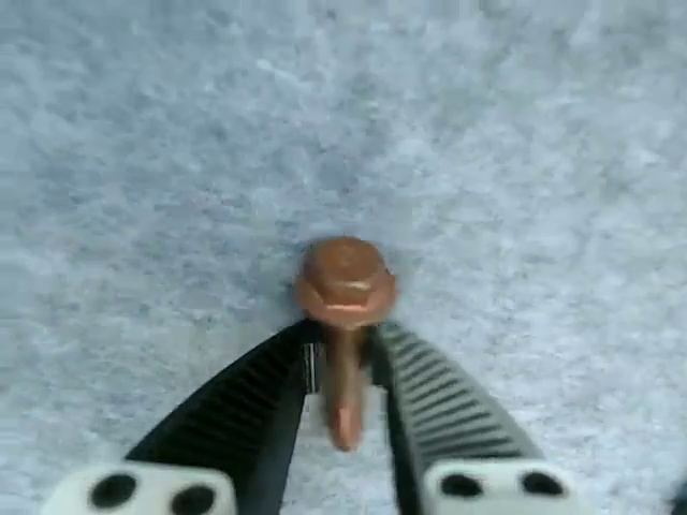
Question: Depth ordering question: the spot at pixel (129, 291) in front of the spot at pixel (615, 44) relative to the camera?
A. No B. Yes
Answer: A. No

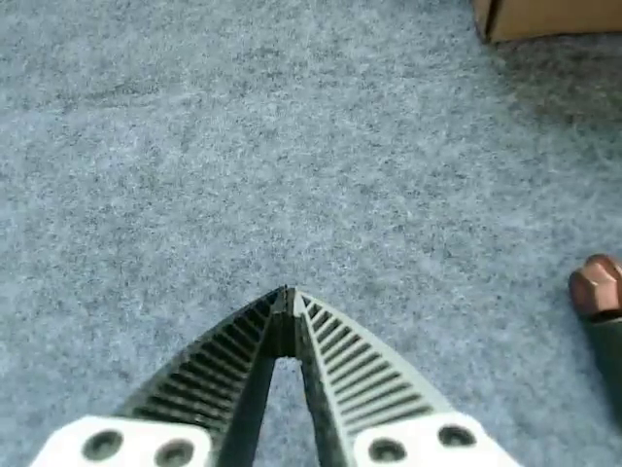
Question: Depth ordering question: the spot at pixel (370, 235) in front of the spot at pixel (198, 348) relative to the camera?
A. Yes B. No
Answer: B. No

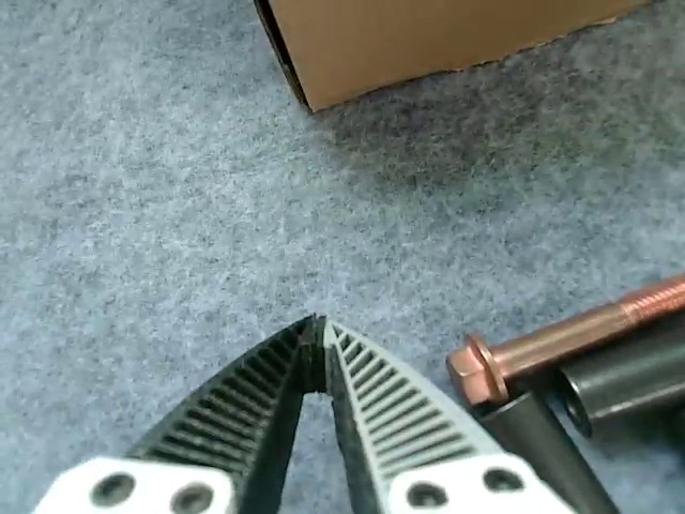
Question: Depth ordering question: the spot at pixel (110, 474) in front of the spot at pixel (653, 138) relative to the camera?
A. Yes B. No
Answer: A. Yes

